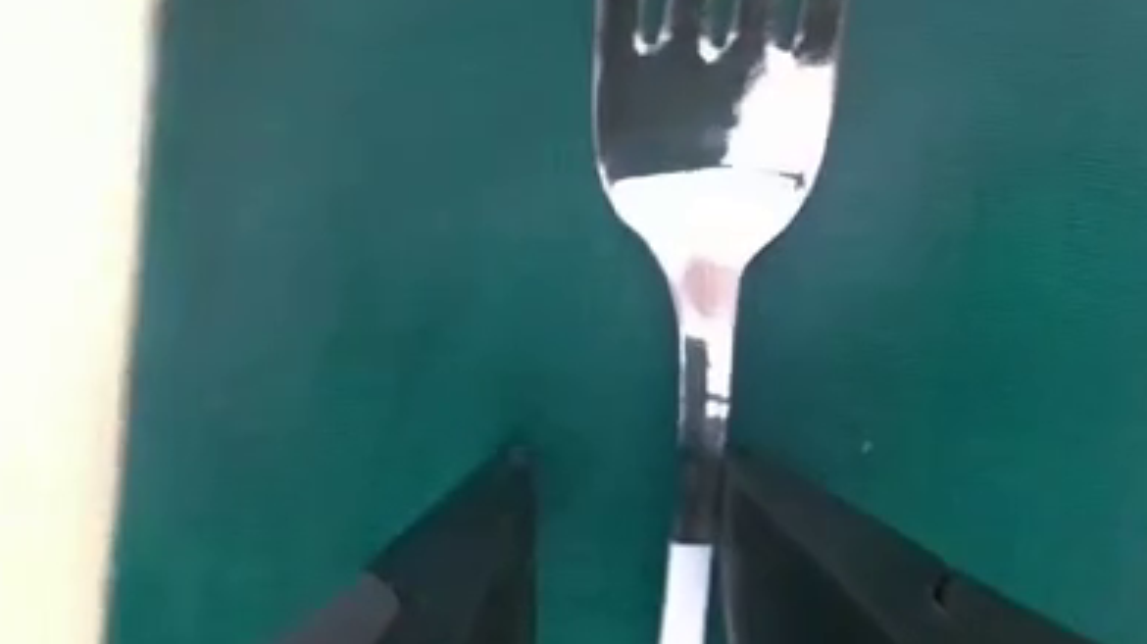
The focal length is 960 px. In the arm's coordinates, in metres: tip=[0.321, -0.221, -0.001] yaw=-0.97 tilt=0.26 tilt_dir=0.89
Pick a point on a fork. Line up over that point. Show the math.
Fork: at (716, 92)
Where the gripper would land: (634, 496)
Error right in the image ≈ 0.008 m
Error up in the image ≈ 0.045 m
Image right, in the arm's axes = (cos(yaw), sin(yaw)) = (cos(-0.97), sin(-0.97)) = (0.565, -0.825)
Image up, in the arm's axes = (-sin(yaw), cos(yaw)) = (0.825, 0.565)
Move = error right · image right + error up · image up = 0.008 · (0.565, -0.825) + 0.045 · (0.825, 0.565) = (0.042, 0.019) m
Goal = tip + move = (0.321, -0.221) + (0.042, 0.019) = (0.363, -0.202) m
Length of the move = √(0.042² + 0.019²) = 0.046 m
Already lined up (within 0.02 m)? 0.046 ≥ 0.02, so no
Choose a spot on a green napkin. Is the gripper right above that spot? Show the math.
Green napkin: at (1010, 292)
Where the gripper would land: (634, 496)
Error right in the image ≈ 0.042 m
Error up in the image ≈ 0.024 m
Image right, in the arm's axes = (cos(yaw), sin(yaw)) = (cos(-0.97), sin(-0.97)) = (0.565, -0.825)
Image up, in the arm's axes = (-sin(yaw), cos(yaw)) = (0.825, 0.565)
Move = error right · image right + error up · image up = 0.042 · (0.565, -0.825) + 0.024 · (0.825, 0.565) = (0.044, -0.021) m
Goal = tip + move = (0.321, -0.221) + (0.044, -0.021) = (0.365, -0.242) m
Length of the move = √(0.044² + (-0.021)²) = 0.049 m
Lined up (within 0.02 m)? 0.049 ≥ 0.02, so no
